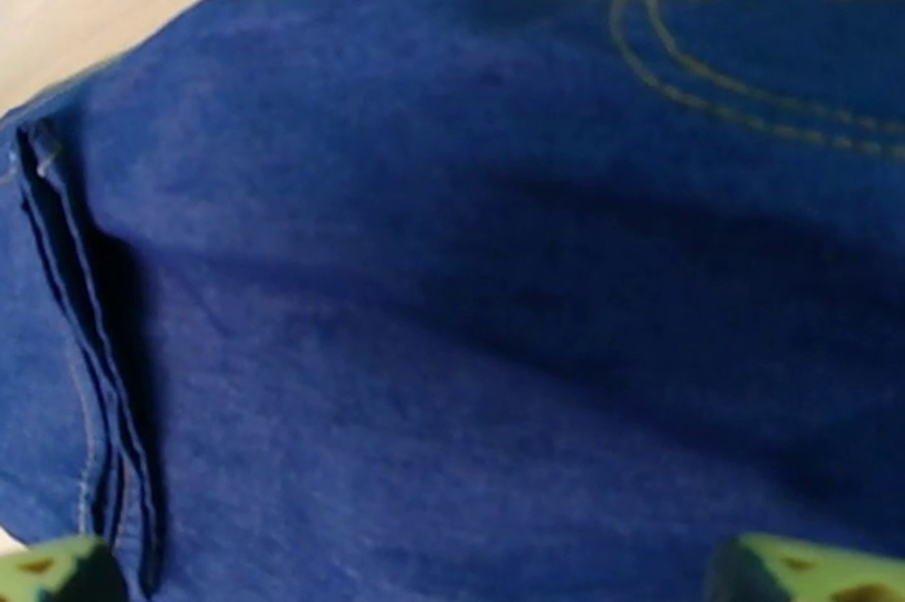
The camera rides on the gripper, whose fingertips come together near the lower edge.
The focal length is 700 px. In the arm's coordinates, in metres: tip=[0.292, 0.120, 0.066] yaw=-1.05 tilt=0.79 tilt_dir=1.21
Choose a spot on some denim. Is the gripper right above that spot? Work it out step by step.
Denim: pixel (483, 305)
Going straight down, the gripper lands at: (557, 510)
Error right in the picture ≈ -0.012 m
Error up in the picture ≈ 0.041 m
Picture right, in the arm's axes = (cos(yaw), sin(yaw)) = (cos(-1.05), sin(-1.05)) = (0.498, -0.867)
Picture up, in the arm's axes = (-sin(yaw), cos(yaw)) = (0.867, 0.498)
Move = error right · picture right + error up · picture up = -0.012 · (0.498, -0.867) + 0.041 · (0.867, 0.498) = (0.030, 0.031) m
Goal = tip + move = (0.292, 0.120) + (0.030, 0.031) = (0.322, 0.151) m
Distance to move = √(0.030² + 0.031²) = 0.043 m
Lined up (within 0.02 m)? 0.043 ≥ 0.02, so no
